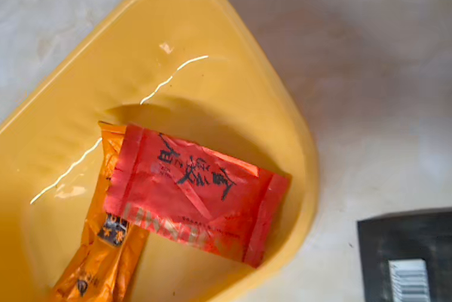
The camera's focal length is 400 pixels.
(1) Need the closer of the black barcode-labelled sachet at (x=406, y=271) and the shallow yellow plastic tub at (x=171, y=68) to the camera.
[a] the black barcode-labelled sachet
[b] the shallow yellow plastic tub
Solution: a
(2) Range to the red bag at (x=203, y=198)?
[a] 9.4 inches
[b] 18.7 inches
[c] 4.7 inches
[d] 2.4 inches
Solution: a
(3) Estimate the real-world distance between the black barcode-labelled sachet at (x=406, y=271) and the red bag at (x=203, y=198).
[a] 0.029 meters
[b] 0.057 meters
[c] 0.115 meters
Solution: c
